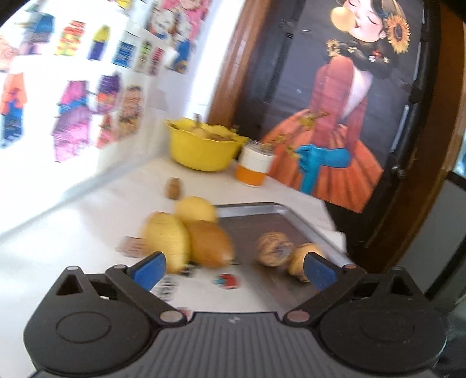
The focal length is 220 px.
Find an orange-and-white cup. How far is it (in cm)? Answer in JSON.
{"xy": [254, 163], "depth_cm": 51.7}
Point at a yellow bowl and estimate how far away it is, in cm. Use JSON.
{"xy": [207, 155], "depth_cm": 48.6}
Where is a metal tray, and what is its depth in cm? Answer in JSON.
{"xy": [246, 222], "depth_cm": 38.7}
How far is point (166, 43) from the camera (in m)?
0.341
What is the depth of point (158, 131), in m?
0.488
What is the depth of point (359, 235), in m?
0.975
